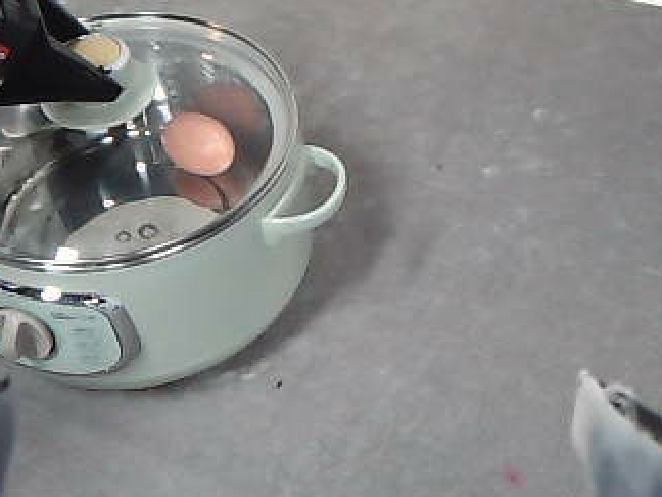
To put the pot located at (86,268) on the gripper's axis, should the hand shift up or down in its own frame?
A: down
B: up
A: down
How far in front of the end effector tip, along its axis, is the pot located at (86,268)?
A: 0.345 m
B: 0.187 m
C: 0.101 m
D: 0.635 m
A: 0.345 m
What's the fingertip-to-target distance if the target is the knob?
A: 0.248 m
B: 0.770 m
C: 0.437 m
C: 0.437 m
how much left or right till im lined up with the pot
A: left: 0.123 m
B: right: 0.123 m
A: left: 0.123 m
